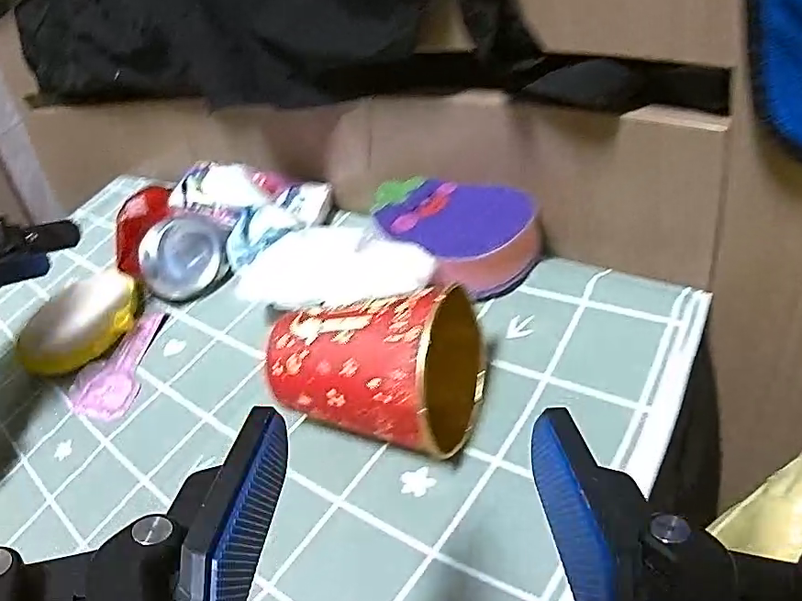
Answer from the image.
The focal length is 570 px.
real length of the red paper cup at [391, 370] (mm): 97
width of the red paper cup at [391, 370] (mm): 60
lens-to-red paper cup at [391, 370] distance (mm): 213
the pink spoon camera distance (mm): 318
